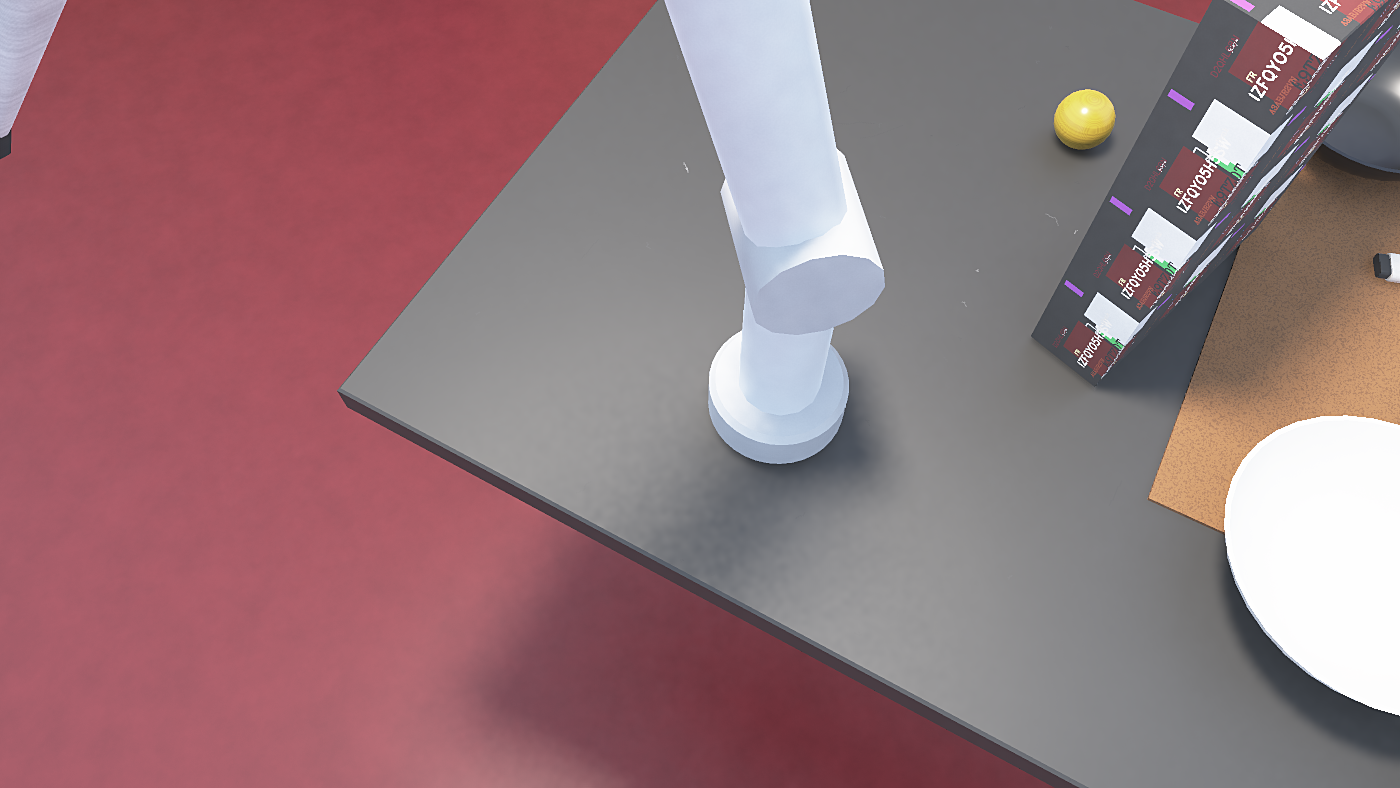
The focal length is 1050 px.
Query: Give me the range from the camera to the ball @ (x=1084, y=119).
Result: 75.7 cm.
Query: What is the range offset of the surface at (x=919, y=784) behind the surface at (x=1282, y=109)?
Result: 86.7 cm.
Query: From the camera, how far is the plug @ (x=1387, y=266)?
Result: 72.7 cm.
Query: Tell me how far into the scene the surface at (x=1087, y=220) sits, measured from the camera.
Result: 75.9 cm.
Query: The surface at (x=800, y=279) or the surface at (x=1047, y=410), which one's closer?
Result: The surface at (x=800, y=279).
